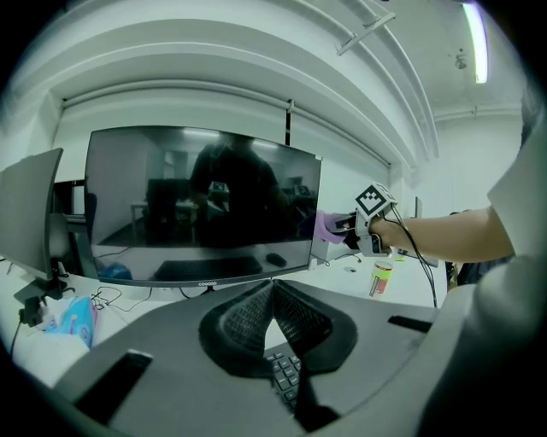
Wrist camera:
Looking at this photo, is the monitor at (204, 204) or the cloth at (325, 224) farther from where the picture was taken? cloth
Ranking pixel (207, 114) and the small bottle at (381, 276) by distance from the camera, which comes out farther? pixel (207, 114)
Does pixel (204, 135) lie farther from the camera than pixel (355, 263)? no
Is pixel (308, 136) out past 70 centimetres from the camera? yes
